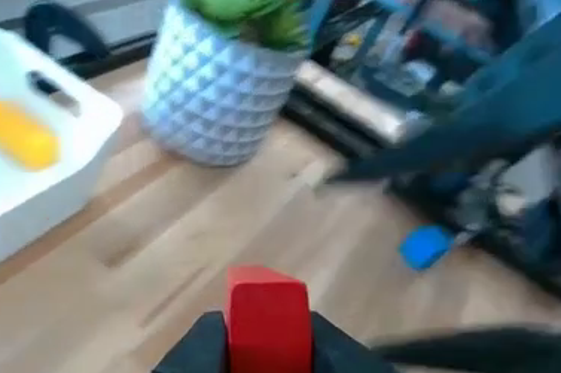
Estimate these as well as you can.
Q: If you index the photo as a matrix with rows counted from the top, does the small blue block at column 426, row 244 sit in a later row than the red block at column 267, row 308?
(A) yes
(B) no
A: B
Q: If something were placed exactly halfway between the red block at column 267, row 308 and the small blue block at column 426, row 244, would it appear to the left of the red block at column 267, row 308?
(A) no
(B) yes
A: A
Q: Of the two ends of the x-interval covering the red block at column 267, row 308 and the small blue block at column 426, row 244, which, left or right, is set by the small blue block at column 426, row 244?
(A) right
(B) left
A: A
